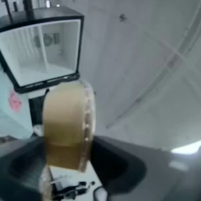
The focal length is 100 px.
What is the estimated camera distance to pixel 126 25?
8.144 feet

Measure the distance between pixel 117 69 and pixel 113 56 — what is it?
0.498 meters

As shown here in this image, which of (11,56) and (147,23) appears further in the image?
(147,23)

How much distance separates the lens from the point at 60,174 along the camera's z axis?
3.544 meters

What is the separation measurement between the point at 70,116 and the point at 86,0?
4690 mm

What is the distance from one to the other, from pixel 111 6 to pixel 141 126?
3.945 m

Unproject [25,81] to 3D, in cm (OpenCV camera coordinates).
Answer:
(-48.1, -12.1, 50.8)

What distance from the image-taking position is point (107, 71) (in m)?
4.015

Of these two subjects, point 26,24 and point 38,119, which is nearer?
point 26,24

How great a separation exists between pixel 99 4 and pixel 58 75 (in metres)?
3.693

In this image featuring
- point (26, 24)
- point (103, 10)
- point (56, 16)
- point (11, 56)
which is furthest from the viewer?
point (103, 10)

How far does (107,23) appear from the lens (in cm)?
286.7

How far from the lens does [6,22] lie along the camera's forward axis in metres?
0.221

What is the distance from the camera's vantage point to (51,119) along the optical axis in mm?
82

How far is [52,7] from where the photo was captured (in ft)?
1.373

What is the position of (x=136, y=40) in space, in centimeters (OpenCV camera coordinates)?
(108.5, -161.8, 254.5)

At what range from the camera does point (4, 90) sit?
337 mm
